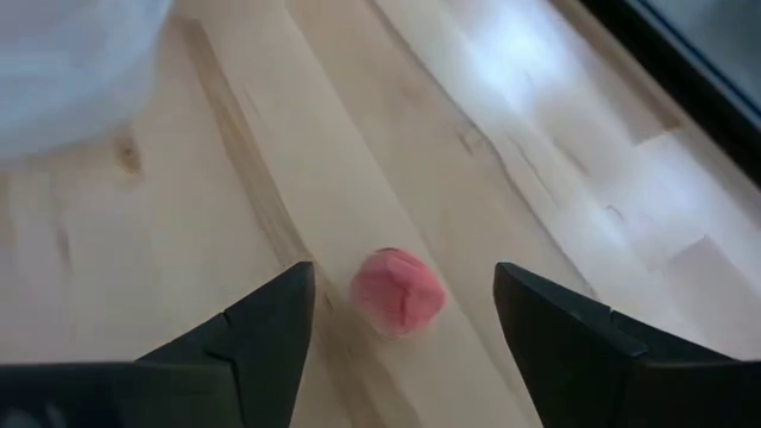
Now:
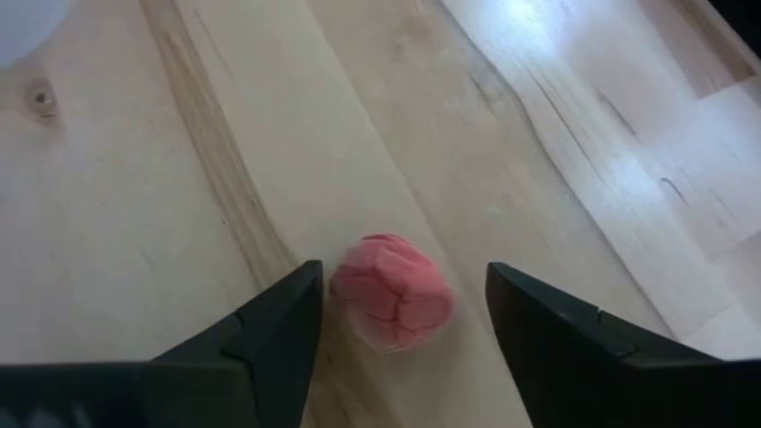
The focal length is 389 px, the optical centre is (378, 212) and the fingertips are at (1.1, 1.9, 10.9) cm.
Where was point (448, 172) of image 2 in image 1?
[440, 204]
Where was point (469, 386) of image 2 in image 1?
[459, 365]
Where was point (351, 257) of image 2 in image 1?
[366, 264]
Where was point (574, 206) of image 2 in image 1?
[539, 229]
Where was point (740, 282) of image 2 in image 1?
[674, 286]
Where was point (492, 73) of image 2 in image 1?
[473, 127]
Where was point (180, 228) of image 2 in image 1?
[233, 248]
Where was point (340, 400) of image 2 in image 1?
[359, 380]
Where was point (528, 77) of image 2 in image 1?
[501, 131]
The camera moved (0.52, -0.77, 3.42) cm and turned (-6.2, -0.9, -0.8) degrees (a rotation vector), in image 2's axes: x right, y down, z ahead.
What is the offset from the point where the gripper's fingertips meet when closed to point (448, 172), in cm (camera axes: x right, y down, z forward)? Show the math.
Same point in image 1: (440, 204)
Lens distortion: small
Without the rotation = (440, 204) rotated by (6.2, 0.9, 0.8) degrees = (447, 162)
Disparity in y = 162 − 172 = -10 px
Pixels from centre = 162 − 212 = -50 px
Depth = (focal length × move down − pixels from centre × move ahead) / disparity = (389 × (-0.77) − (-50) × 3.42) / (-10) = (-299.53 − (-171)) / (-10) = -128.53 / (-10) = 12.9 cm
Right of the camera = (x − centre x) × depth / focal length = (448 − 378) × 12.9 / 389 = 2.3 cm
Down from the camera = (y − centre y) × depth / focal length = (172 − 212) × 12.9 / 389 = -1.3 cm
Offset = (right, down, depth) − fingertips = (2.3, -1.3, 12.9) − (1.1, 1.9, 10.9) = (1.2, -3.2, 2.0) cm
Between the fingers? no
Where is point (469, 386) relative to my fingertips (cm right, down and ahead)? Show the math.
Same point in image 1: (459, 365)
Lens distortion: small
Without the rotation = (459, 365) rotated by (6.2, 0.9, 0.8) degrees = (461, 320)
Disparity in y = 320 − 386 = -66 px
Pixels from centre = 320 − 212 = 108 px
Depth = (focal length × move down − pixels from centre × move ahead) / disparity = (389 × (-0.77) − 108 × 3.42) / (-66) = (-299.53 − 369.36) / (-66) = -668.89 / (-66) = 10.1 cm
Right of the camera = (x − centre x) × depth / focal length = (469 − 378) × 10.1 / 389 = 2.4 cm
Down from the camera = (y − centre y) × depth / focal length = (386 − 212) × 10.1 / 389 = 4.5 cm
Offset = (right, down, depth) − fingertips = (2.4, 4.5, 10.1) − (1.1, 1.9, 10.9) = (1.3, 2.6, -0.8) cm
Between the fingers? no
